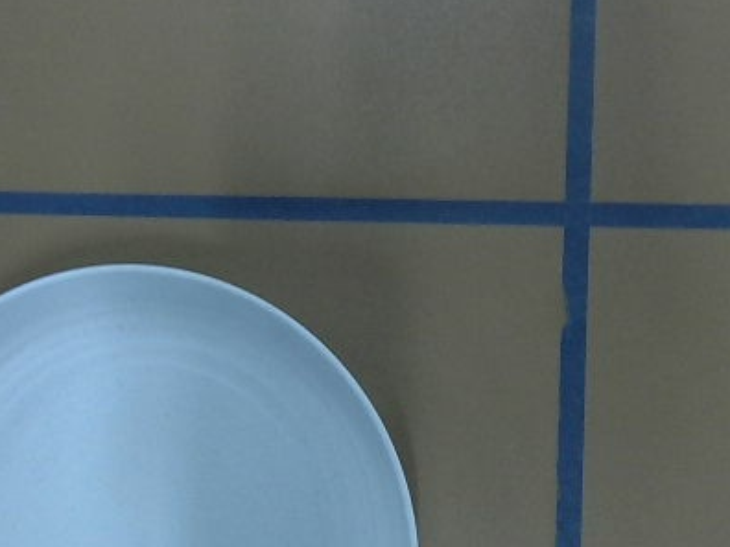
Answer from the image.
the surface at <616, 465> camera distance - 34.3 centimeters
the surface at <168, 299> camera range - 34.2 centimeters
the surface at <666, 275> ↔ the surface at <164, 236> distance - 20.7 centimeters
the surface at <235, 81> observed depth - 36.3 centimeters
measured depth of the surface at <684, 85> - 35.0 centimeters
